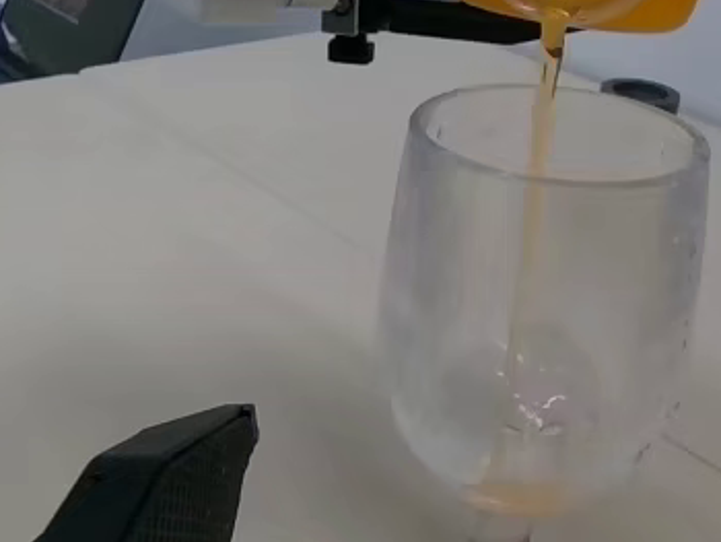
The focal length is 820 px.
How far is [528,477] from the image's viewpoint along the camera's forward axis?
16.5cm

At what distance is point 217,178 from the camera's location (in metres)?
0.57

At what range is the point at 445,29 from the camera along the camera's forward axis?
8.55 inches

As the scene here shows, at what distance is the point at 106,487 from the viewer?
0.07m

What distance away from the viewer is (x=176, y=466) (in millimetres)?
78

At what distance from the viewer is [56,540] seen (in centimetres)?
6.7

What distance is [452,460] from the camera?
0.559ft
